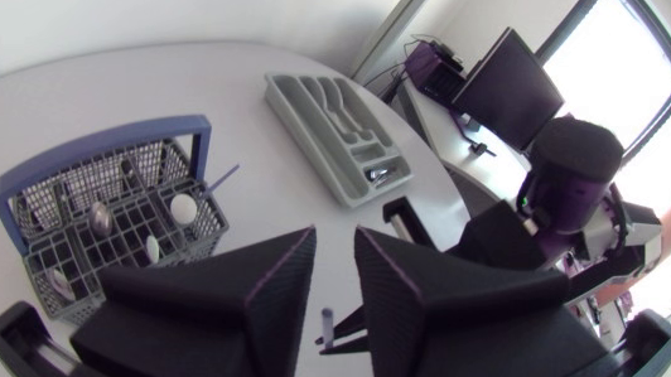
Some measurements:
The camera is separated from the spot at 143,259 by 21 centimeters.
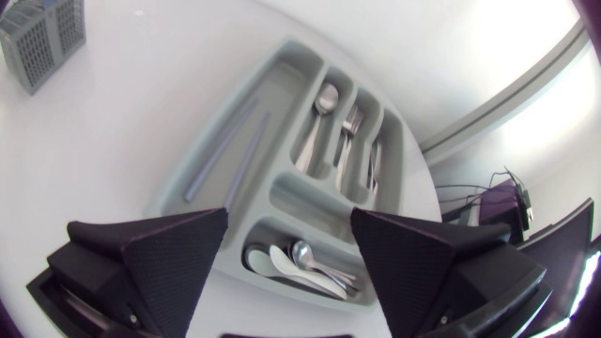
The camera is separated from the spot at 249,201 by 20 centimeters.
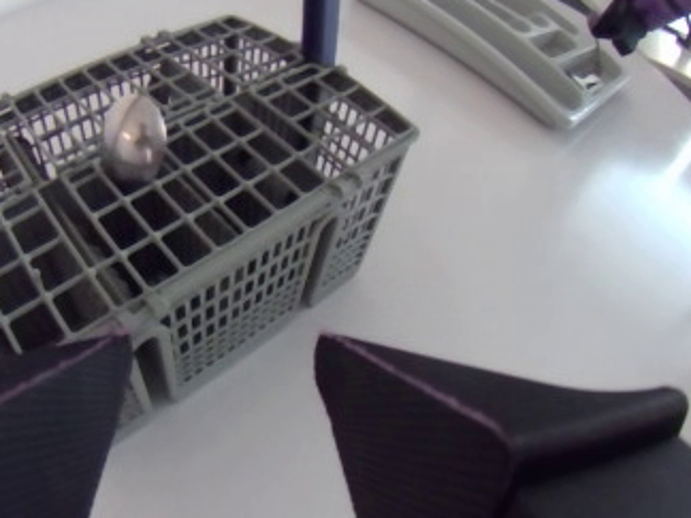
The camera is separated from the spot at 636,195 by 46 centimeters.
